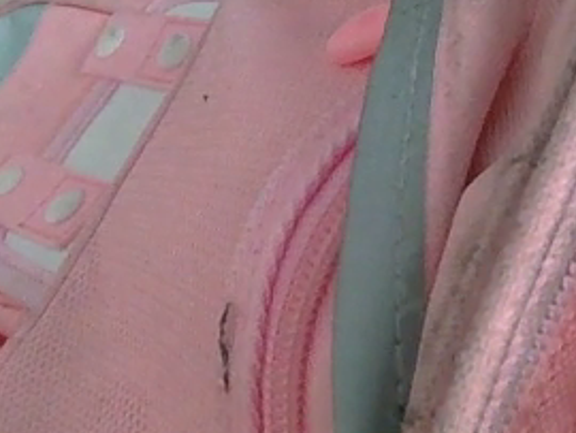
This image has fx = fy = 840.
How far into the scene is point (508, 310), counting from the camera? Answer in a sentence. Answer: The depth is 7.7 cm.
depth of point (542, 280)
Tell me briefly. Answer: Roughly 7.9 cm.
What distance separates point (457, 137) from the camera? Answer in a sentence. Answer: That's 11.1 cm.
